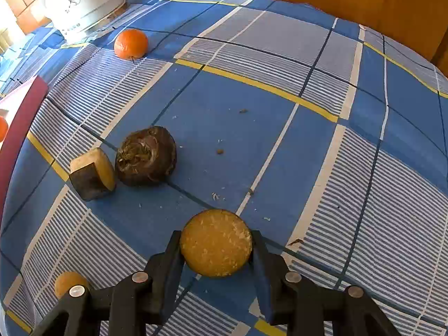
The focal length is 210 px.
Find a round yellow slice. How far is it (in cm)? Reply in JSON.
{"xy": [215, 243], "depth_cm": 10.0}
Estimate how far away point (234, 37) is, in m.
0.199
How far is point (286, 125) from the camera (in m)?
0.150
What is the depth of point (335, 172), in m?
0.131
